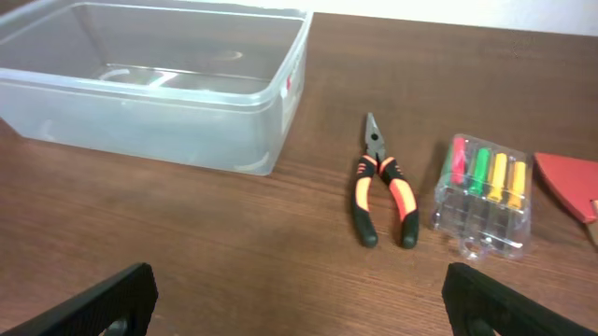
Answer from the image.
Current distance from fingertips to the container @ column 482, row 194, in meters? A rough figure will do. Straight-line range from the fingertips to the container @ column 482, row 194: 0.23 meters.
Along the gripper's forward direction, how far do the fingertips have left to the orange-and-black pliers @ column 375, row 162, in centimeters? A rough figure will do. In the pointing direction, the distance still to close between the jaws and the orange-and-black pliers @ column 375, row 162 is 19 centimeters.
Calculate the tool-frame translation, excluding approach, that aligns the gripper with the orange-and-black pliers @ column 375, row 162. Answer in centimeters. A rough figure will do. To line the gripper up with the orange-and-black pliers @ column 375, row 162 in its own frame, it should move 7 centimeters to the right and 4 centimeters down.
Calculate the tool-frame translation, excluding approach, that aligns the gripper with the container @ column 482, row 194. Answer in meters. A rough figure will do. In the tool frame, pointing the fingers straight at the container @ column 482, row 194 calls for a shift of 0.16 meters to the right and 0.06 meters down.
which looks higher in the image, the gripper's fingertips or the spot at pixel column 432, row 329 The gripper's fingertips are higher in the image.
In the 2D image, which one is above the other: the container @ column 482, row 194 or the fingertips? The container @ column 482, row 194 appears above the fingertips in the 2D image.
